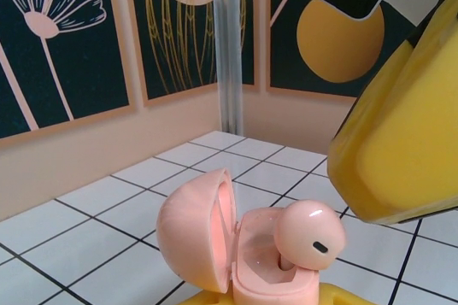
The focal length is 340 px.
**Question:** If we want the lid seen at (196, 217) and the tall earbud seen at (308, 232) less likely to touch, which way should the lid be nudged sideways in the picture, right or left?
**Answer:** left

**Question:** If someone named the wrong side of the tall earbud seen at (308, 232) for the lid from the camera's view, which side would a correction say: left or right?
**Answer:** left

